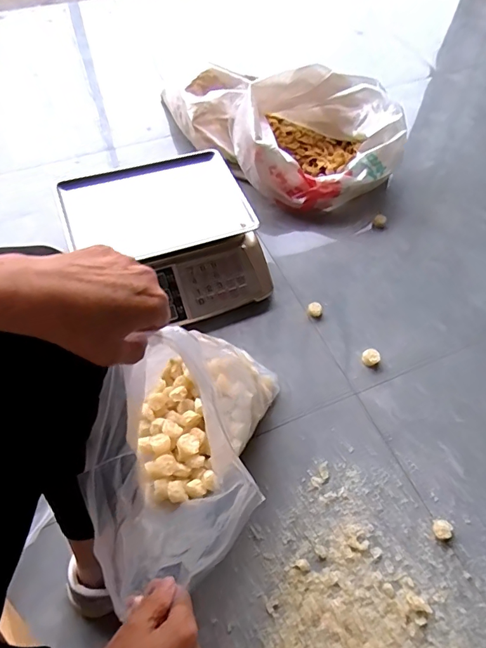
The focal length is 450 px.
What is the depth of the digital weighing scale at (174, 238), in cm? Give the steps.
Endpoints: (73, 249), (253, 208)
True span ≈ 35.8 cm
Span in pixels = √((253 − 73)² + (249 − 208)²) = 185 px
Distance from the camera = focal length × true span ÷ span in pixels = 450 × 35.8 ÷ 185 = 87.1 cm
